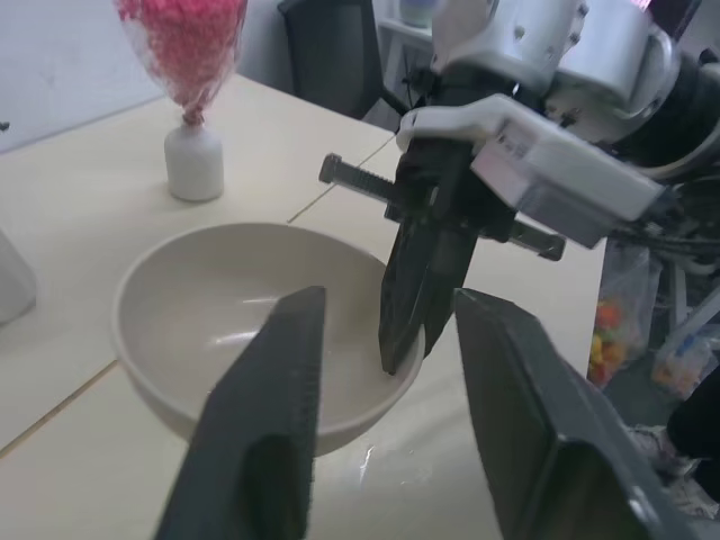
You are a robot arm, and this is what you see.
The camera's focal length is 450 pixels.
the spot at (226,379) observed depth (metres):
0.064
lens-to-spot at (513,371) distance (metres):
0.066
lens-to-spot at (47,314) distance (metres):
0.388
